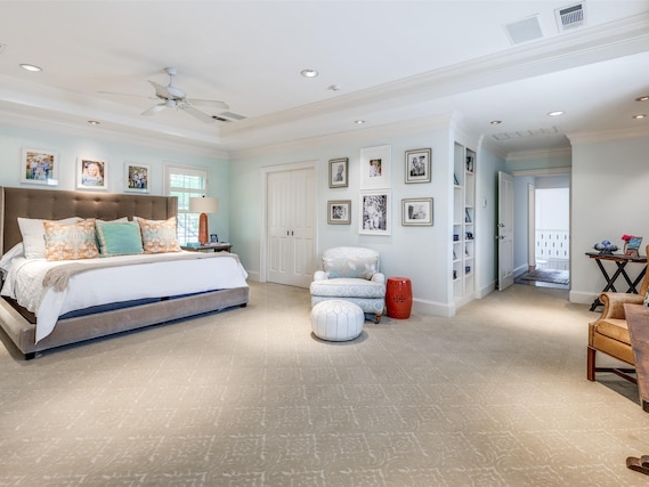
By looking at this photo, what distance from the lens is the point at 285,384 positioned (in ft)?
8.86

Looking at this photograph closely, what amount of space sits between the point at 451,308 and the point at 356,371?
2.18m

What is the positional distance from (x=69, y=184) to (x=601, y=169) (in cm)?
756

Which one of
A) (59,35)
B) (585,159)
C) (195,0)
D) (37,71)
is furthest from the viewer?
(585,159)

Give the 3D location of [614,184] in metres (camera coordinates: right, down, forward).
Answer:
(4.10, -0.84, 5.19)

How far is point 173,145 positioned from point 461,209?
4768 millimetres

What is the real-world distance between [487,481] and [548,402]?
1032 mm

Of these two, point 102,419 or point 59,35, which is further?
point 59,35

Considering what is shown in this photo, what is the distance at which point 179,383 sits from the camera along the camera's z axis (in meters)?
2.72

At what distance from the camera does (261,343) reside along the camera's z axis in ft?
11.8

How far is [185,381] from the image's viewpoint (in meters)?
2.77

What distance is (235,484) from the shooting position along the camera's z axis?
1702 mm

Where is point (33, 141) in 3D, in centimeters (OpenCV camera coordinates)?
(-380, -133, 496)

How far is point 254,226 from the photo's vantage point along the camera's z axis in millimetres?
6993

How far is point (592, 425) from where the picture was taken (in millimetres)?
2146

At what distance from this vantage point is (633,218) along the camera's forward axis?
5.09m

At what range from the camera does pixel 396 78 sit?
13.0 ft

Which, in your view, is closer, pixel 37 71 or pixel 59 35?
pixel 59 35

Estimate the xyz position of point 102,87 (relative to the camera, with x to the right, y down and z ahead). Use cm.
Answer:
(-256, -180, 435)

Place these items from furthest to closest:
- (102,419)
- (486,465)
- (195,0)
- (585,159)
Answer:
(585,159), (195,0), (102,419), (486,465)

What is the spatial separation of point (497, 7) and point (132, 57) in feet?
10.4

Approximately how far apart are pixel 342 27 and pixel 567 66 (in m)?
1.94

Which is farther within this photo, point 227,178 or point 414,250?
point 227,178
